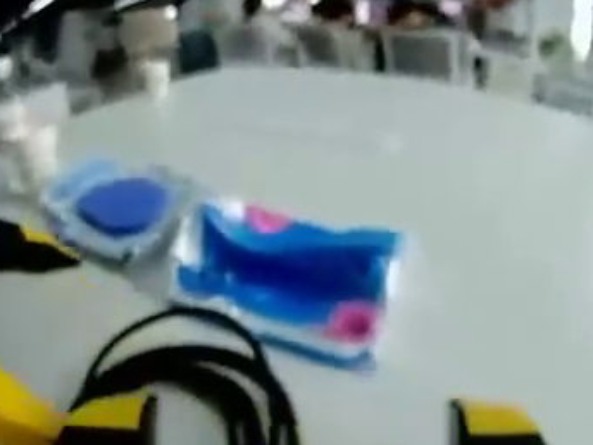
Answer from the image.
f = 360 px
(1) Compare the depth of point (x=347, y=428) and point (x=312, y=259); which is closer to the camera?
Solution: point (x=347, y=428)
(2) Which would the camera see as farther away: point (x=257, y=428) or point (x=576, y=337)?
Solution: point (x=576, y=337)
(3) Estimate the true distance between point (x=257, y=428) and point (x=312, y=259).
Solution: 0.099m
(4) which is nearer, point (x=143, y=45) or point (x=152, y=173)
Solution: point (x=152, y=173)
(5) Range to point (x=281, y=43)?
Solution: 2.886m
